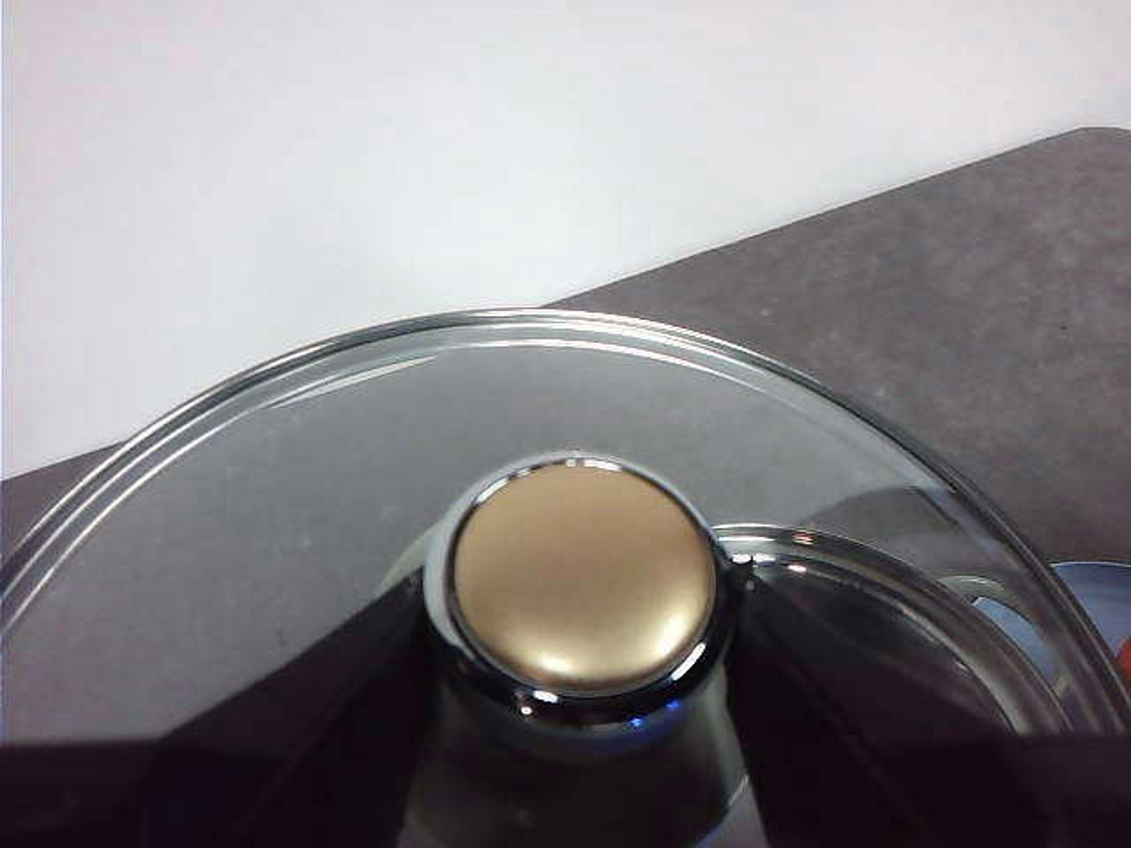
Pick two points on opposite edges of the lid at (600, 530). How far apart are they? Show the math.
Physical span: about 20.8 cm
Endpoints: (26, 537), (1003, 526)
Span in pixels = sqrt((1003 - 26)^2 + (537 - 526)^2) = 977 px
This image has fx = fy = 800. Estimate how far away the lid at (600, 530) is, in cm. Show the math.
Distance = focal length * physical span / span in pixels = 800 * 20.8 / 977 = 17.0 cm
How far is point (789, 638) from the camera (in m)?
0.101
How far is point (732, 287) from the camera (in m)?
0.832
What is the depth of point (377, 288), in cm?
73.8
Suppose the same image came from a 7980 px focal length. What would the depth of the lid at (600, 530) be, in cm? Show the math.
Distance = focal length * physical span / span in pixels = 7980 * 20.8 / 977 = 169.9 cm
